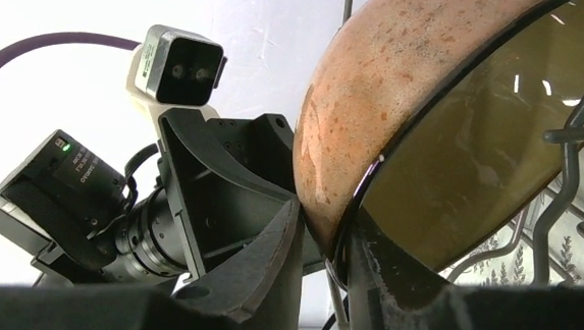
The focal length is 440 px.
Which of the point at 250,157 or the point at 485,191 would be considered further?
the point at 250,157

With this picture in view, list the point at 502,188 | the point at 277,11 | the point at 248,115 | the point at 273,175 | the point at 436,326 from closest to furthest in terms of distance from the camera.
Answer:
the point at 436,326 < the point at 502,188 < the point at 273,175 < the point at 277,11 < the point at 248,115

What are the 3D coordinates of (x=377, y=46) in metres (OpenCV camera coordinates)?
(0.022, -0.030, 0.109)

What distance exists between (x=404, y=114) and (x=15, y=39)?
0.605 metres

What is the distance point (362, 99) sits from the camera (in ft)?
0.351

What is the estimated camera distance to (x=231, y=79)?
1.945 feet

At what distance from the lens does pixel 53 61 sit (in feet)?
1.890

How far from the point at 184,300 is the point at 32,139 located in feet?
2.124

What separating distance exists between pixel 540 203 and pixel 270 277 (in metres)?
0.183

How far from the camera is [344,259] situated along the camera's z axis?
121mm

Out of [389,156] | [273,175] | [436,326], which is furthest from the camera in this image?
[273,175]

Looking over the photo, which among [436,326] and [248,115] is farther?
[248,115]

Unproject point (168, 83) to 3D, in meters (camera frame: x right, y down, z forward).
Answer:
(-0.071, -0.048, 0.263)

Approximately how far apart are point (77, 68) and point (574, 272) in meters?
0.586

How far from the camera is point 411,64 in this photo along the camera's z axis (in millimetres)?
100

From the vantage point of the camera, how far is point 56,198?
26.9cm

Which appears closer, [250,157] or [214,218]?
[214,218]

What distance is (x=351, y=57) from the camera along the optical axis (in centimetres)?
11.4

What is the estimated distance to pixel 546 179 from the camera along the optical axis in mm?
175

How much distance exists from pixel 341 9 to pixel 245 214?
408mm

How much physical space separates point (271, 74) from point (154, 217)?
0.361m

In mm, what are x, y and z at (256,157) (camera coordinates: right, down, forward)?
(-22, -5, 283)

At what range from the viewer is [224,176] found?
213 mm
